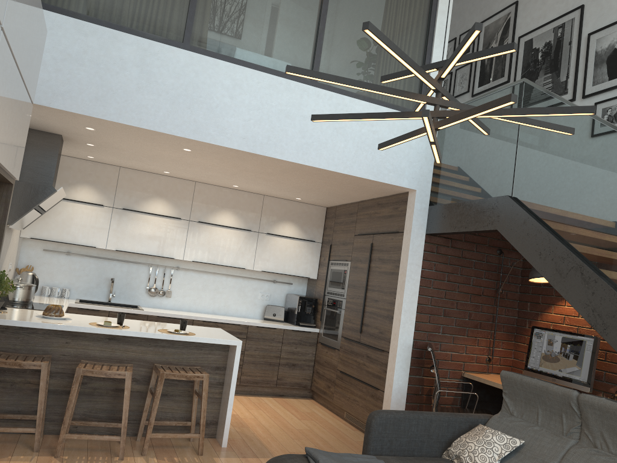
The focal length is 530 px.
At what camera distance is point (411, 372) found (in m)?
4.96

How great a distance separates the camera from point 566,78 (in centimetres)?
534

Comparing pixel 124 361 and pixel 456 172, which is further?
pixel 456 172

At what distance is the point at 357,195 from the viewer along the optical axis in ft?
18.9

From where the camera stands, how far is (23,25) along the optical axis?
209cm

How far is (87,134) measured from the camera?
4.62m

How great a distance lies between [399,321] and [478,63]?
3652 mm

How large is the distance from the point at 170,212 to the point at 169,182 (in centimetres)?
35

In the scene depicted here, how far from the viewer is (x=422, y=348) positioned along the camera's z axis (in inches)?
197

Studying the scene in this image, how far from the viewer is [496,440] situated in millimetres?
3297

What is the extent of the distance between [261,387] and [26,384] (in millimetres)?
2909

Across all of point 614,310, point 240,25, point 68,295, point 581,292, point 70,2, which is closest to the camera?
point 614,310

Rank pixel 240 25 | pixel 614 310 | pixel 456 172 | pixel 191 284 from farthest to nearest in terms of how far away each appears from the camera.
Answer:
pixel 191 284
pixel 456 172
pixel 240 25
pixel 614 310

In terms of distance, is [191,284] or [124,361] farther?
[191,284]

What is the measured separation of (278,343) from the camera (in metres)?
6.39

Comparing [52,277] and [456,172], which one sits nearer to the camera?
[456,172]

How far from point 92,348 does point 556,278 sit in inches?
135

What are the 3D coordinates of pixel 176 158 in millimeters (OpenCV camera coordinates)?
(-1271, -701, 5159)

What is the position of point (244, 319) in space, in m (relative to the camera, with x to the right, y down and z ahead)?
(-0.77, 1.06, 6.43)

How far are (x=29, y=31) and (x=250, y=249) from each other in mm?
4499

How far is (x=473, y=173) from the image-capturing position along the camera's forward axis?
182 inches

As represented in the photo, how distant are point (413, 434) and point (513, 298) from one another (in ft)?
8.30

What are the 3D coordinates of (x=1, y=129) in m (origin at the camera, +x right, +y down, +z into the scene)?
(-1.16, -0.39, 2.03)
